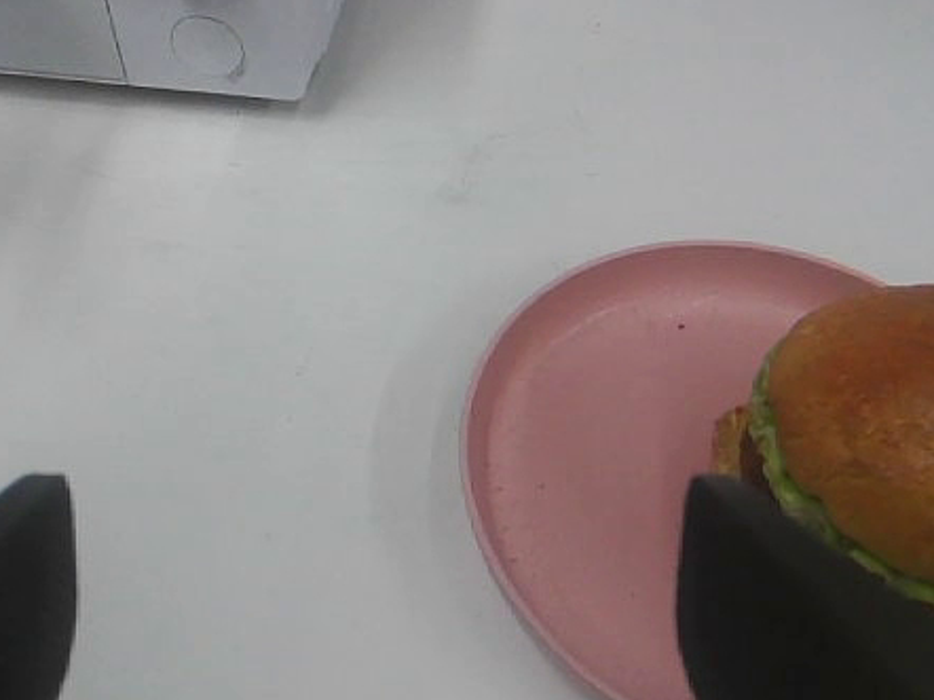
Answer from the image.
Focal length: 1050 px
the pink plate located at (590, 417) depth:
411 millimeters
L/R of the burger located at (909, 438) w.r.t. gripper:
Right
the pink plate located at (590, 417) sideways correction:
Right by 87 millimeters
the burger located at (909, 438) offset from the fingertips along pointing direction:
165 millimeters
